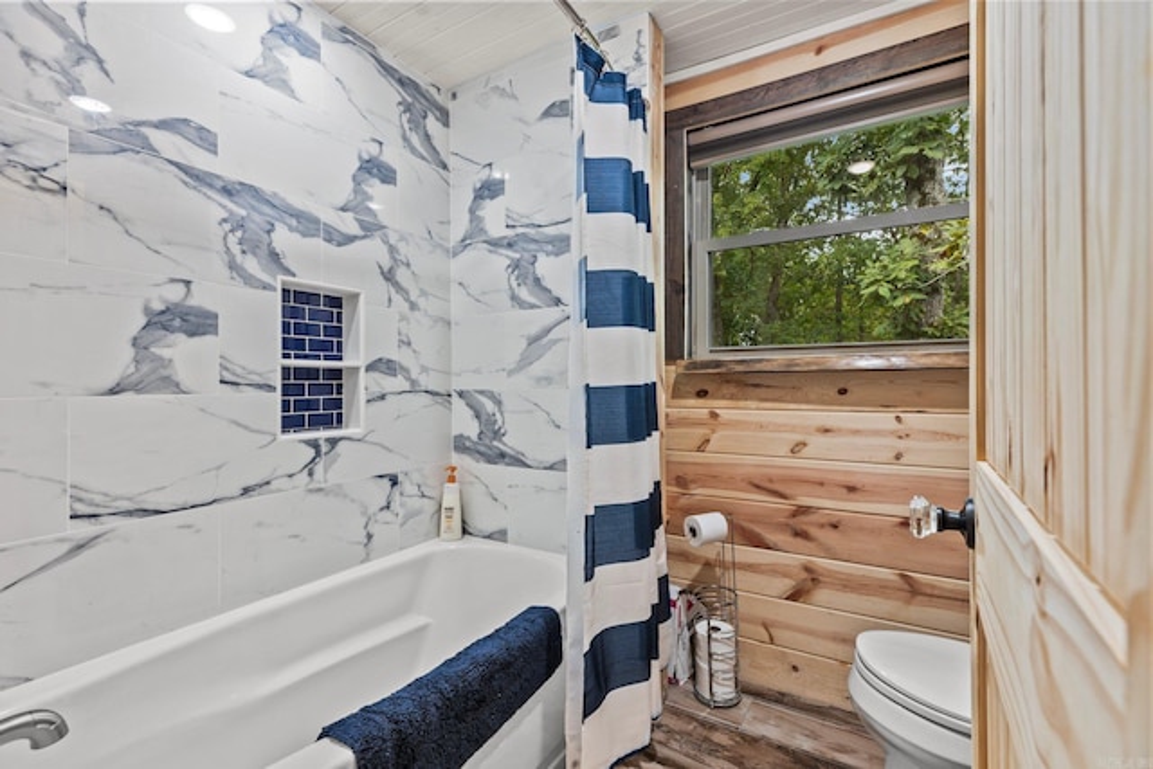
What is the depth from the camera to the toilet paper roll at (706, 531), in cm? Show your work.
Edges: (683, 529), (729, 529)
True span parallel to the image plane ≈ 15.2 cm
Span in the image = 729 - 683 = 46 px
Focal length ≈ 530 px
Depth = focal length × true span / span in the image = 530 × 15.2 / 46 = 175.1 cm
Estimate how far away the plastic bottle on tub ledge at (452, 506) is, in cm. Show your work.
Edges: (451, 464), (450, 540)
True span parallel to the image plane ≈ 31.2 cm
Span in the image = √((451 - 450)² + (540 - 464)²) = 76 px
Depth = focal length × true span / span in the image = 530 × 31.2 / 76 = 217.6 cm
